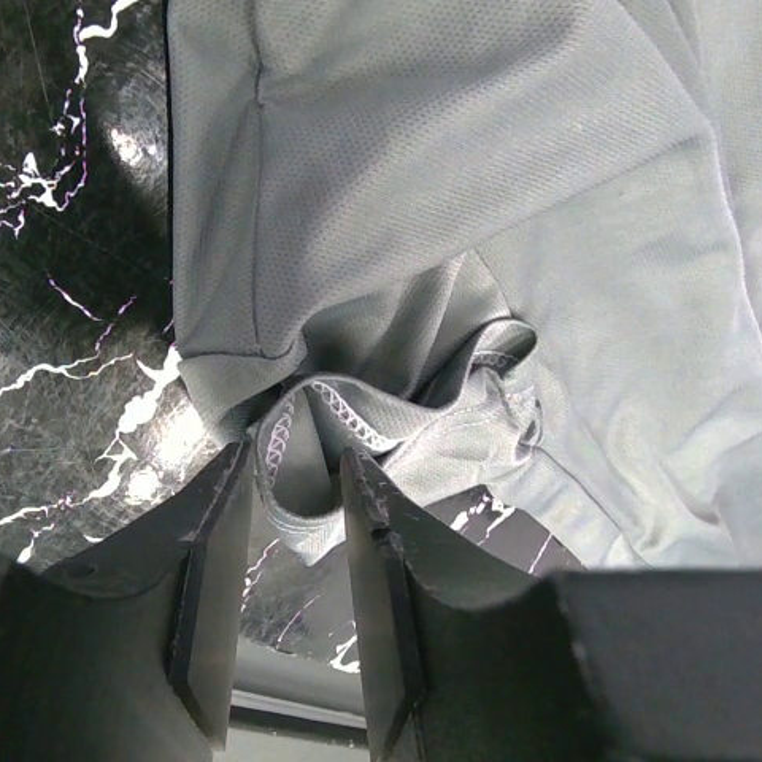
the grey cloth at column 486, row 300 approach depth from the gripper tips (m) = 0.071
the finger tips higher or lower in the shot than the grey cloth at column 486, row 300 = lower
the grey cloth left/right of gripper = right
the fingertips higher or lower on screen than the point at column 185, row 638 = higher
